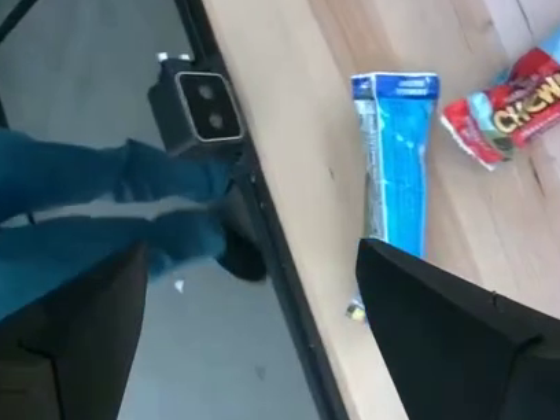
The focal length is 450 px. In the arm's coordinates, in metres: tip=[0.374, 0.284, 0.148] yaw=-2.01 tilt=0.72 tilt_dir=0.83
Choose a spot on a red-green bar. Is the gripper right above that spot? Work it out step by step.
Red-green bar: pixel (531, 87)
Spot straight below the gripper: (423, 190)
Error right in the picture ≈ 0.039 m
Error up in the picture ≈ 0.047 m
Picture right, in the arm's axes = (cos(yaw), sin(yaw)) = (cos(-2.01), sin(-2.01)) = (-0.425, -0.905)
Picture up, in the arm's axes = (-sin(yaw), cos(yaw)) = (0.905, -0.425)
Move = error right * picture right + error up * picture up = 0.039 * (-0.425, -0.905) + 0.047 * (0.905, -0.425) = (0.026, -0.055) m
New position = tip + move = (0.374, 0.284) + (0.026, -0.055) = (0.400, 0.229) m
Length of the move = sqrt(0.026^2 + (-0.055)^2) = 0.061 m
Lined up (within 0.02 m)? 0.061 >= 0.02, so no
